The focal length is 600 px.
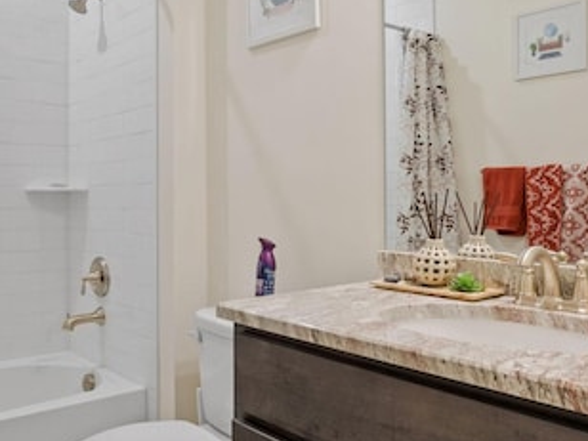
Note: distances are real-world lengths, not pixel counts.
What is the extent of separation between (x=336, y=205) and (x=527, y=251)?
2.01ft

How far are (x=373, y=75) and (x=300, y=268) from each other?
615 mm

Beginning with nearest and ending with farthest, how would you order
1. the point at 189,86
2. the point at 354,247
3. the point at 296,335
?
the point at 296,335, the point at 354,247, the point at 189,86

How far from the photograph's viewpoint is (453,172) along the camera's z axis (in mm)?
1523

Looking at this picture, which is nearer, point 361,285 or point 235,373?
point 235,373

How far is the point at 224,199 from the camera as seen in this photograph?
2174 millimetres

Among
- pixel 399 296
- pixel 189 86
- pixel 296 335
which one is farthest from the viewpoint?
pixel 189 86

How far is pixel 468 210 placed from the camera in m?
1.49

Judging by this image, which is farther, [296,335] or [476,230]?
[476,230]

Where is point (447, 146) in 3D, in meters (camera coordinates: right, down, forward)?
(0.36, -0.18, 1.53)

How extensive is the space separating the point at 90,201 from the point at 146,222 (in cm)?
52

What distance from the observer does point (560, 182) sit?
4.38ft

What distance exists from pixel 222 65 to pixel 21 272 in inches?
55.5

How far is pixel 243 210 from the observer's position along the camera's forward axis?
2084 millimetres

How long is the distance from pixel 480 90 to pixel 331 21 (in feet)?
1.72

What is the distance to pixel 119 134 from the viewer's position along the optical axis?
2.48 metres

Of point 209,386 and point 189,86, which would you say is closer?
point 209,386

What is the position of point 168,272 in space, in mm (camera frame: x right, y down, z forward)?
(-466, 190, 2181)

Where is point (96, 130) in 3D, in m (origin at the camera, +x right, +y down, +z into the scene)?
(-0.90, -0.41, 2.63)

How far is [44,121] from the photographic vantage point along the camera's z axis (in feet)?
9.10

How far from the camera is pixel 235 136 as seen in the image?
211 centimetres

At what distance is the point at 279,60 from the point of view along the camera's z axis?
192 cm

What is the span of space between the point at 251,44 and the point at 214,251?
0.75 meters
